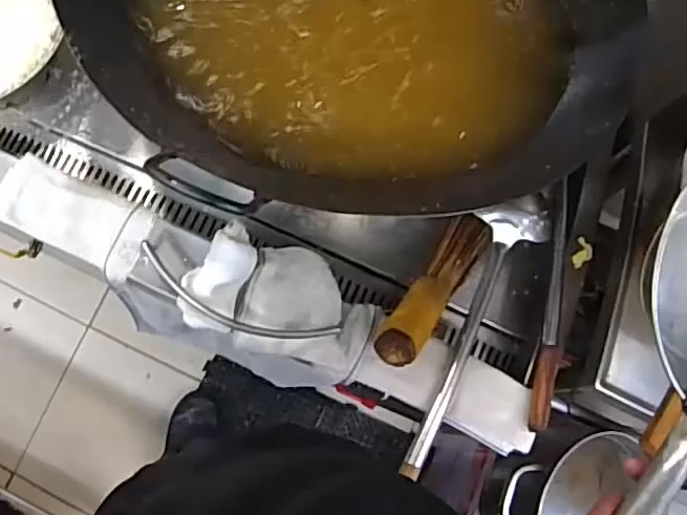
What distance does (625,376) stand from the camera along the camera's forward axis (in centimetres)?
77.3

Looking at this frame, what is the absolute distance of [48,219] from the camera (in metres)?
0.72

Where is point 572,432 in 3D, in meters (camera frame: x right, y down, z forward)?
(0.398, 0.288, 1.012)

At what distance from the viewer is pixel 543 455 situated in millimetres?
984

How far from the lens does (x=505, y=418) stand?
0.78m

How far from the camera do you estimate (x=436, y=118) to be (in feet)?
2.20

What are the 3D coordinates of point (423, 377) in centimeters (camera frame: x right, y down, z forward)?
(9.9, 14.2, 76.2)

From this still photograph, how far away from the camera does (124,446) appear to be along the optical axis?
1.39 meters

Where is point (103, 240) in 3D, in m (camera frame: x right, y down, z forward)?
(-0.283, -0.020, 0.728)

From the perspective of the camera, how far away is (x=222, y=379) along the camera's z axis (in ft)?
4.91

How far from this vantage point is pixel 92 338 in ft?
4.75

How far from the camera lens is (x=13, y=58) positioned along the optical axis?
75.2cm
